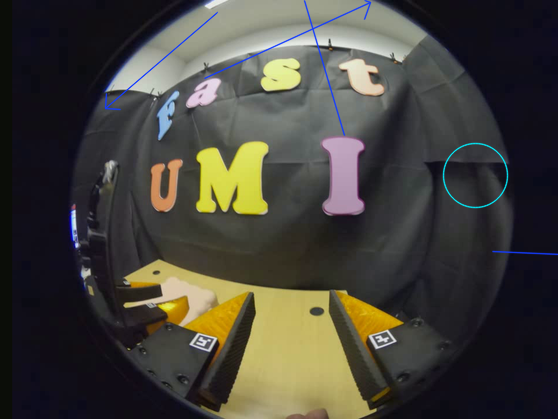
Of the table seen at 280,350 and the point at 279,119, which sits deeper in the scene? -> The point at 279,119.
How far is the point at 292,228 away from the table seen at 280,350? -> Roughly 0.516 m.
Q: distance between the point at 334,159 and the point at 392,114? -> Roughly 0.388 m.
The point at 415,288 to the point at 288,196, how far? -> Roughly 0.839 m.
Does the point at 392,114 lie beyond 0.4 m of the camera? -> Yes.
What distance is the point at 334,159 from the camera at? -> Roughly 0.697 m.
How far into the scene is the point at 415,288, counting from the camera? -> Roughly 0.716 m.
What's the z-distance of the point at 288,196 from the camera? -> Roughly 0.754 m.
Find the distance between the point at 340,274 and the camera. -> Roughly 0.743 m.
